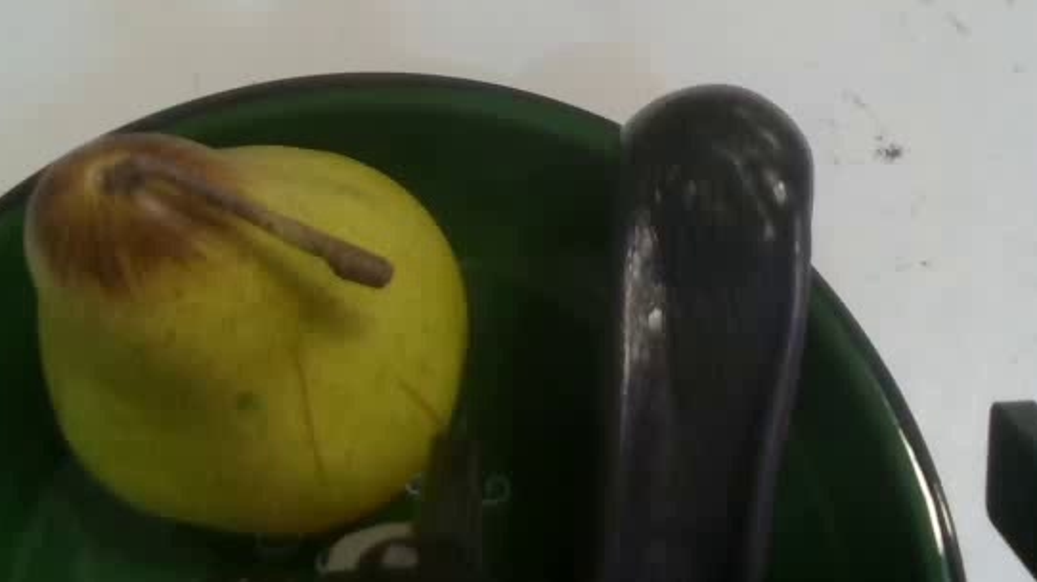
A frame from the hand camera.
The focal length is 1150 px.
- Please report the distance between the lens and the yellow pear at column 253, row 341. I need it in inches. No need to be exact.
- Approximately 7 inches.
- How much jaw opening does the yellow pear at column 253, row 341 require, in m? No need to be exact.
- Roughly 0.07 meters.
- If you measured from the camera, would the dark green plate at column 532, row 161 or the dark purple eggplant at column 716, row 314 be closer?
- I'd say the dark purple eggplant.
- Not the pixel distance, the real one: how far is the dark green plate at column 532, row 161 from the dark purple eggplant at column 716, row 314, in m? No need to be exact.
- About 0.07 meters, straight-line.
